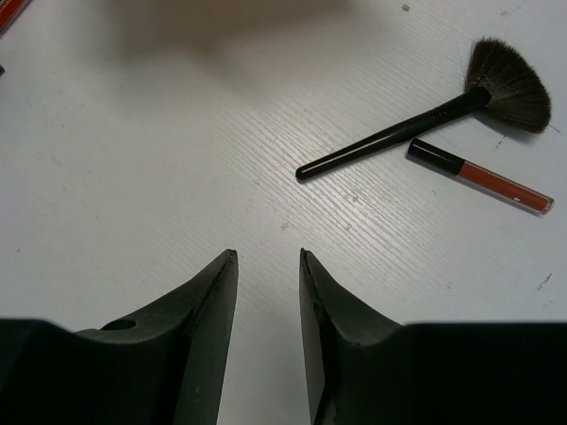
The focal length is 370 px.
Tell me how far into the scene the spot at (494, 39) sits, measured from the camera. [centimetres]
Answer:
approximately 27.9 cm
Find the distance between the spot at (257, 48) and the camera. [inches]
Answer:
approximately 11.8 in
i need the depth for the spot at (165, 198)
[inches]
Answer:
approximately 11.5 in
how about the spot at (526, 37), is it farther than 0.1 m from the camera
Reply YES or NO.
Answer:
YES
